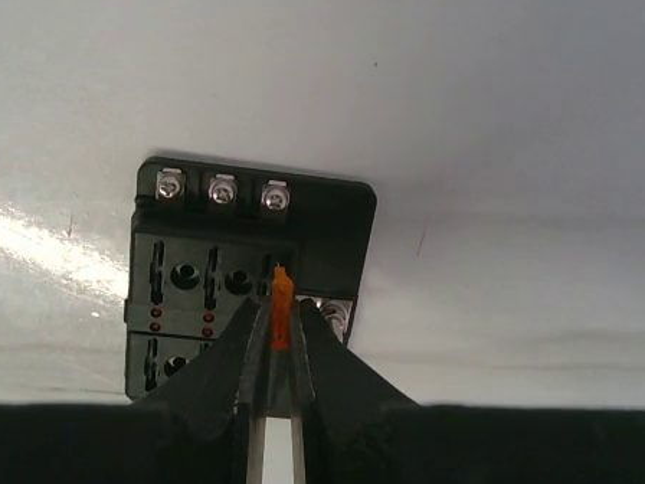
### What distance is pixel column 340, row 421 from the camera at? Give it in inches. No need to be exact. Answer in a sentence.
Looking through the camera, pixel column 340, row 421 is about 3 inches away.

### How far off is pixel column 373, row 251 from whoever took this picture? Give it in inches. No need to be exact. Answer in a sentence.
The camera's distance to pixel column 373, row 251 comes out to 7 inches.

### Need depth of pixel column 642, row 162 from the camera. Give it in inches. No need to be exact. Answer in a sentence.
The depth at pixel column 642, row 162 is 7 inches.

### Camera distance of pixel column 22, row 393? Give it in inches. No need to be exact. Answer in a sentence.
In this image, the depth of pixel column 22, row 393 is roughly 7 inches.

### Quick one: pixel column 298, row 355 or pixel column 362, row 81, which is farther out from the camera? Answer in a sentence.
Of the pair pixel column 362, row 81 and pixel column 298, row 355, the one farther out is pixel column 362, row 81.

